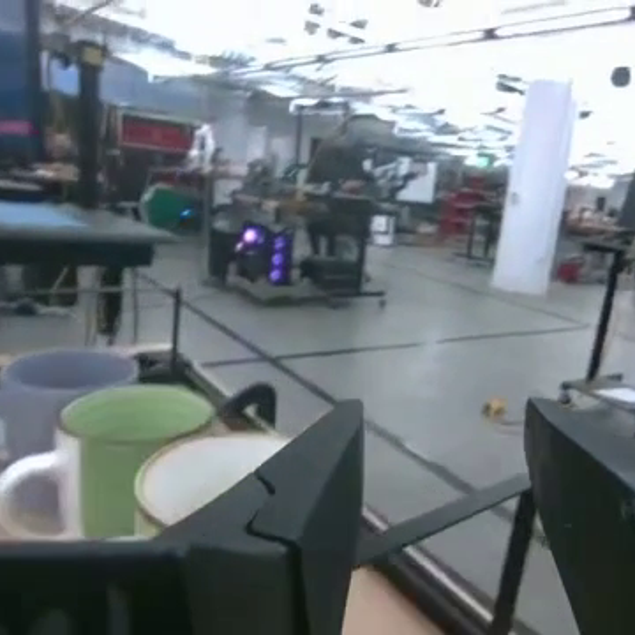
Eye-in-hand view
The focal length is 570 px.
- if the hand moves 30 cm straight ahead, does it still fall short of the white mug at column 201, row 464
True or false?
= false
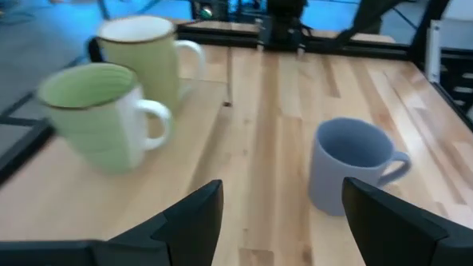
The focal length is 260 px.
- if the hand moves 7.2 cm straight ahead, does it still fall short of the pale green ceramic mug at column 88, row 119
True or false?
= true
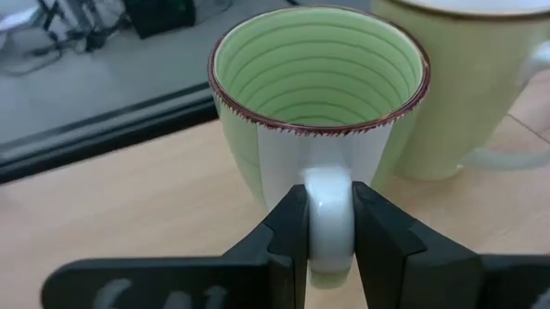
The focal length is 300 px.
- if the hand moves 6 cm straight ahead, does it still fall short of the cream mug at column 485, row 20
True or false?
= false
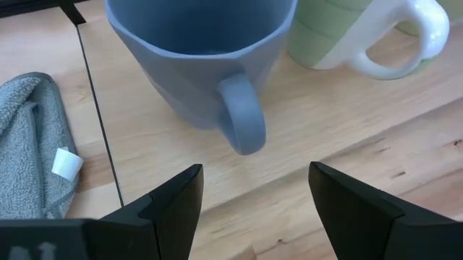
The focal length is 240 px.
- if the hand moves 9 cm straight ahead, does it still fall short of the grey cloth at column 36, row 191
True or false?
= false
